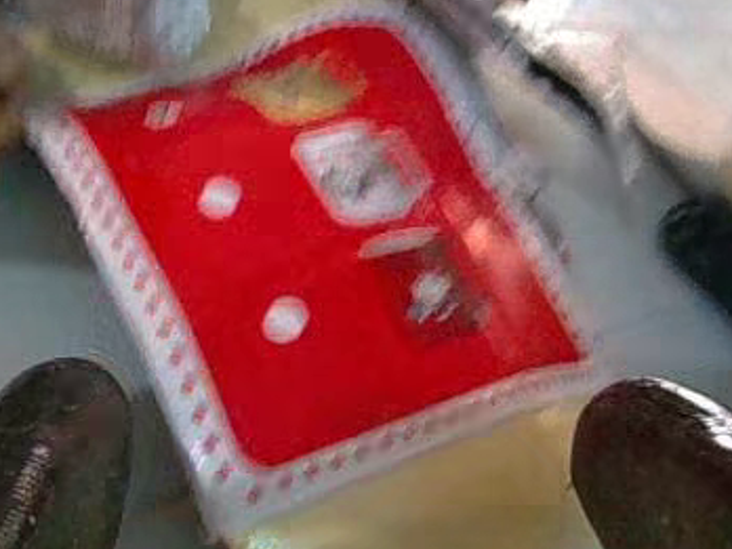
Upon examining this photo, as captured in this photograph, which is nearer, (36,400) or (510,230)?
(36,400)

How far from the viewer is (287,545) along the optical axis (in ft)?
0.337

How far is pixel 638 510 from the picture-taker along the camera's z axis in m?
0.089

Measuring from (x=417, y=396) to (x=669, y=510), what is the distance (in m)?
0.039

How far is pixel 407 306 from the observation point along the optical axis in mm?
122

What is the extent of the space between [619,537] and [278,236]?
0.197 ft

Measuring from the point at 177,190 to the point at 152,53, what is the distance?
0.083 feet

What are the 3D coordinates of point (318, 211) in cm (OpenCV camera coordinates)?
(-0.7, -0.9, 12.7)

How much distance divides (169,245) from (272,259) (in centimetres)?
1.4

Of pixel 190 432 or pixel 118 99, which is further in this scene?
pixel 118 99

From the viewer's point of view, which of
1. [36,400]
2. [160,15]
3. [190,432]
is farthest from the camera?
[160,15]

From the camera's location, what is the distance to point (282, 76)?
0.143 metres

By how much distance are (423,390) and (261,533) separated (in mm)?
29

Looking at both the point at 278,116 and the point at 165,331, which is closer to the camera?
the point at 165,331

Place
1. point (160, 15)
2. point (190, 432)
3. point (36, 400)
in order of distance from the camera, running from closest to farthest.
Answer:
point (36, 400) < point (190, 432) < point (160, 15)

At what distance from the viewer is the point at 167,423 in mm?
107

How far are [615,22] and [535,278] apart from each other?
0.211m

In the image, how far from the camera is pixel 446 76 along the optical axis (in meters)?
0.154

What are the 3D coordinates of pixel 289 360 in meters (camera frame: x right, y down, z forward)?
(-0.010, 0.011, 0.112)

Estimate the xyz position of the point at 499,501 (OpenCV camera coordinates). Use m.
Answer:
(0.017, 0.029, 0.110)

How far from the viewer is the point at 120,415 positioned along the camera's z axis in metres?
0.088

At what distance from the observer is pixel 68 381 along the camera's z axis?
8.6 centimetres

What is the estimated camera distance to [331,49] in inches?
5.86
